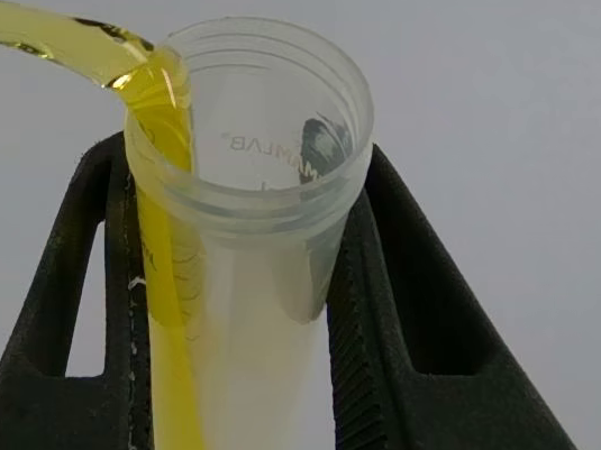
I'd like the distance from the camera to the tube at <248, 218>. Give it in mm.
83 mm
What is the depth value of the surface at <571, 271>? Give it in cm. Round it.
36 cm
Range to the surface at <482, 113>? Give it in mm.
375 mm
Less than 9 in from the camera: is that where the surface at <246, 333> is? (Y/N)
Y
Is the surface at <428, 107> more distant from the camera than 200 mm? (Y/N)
Y
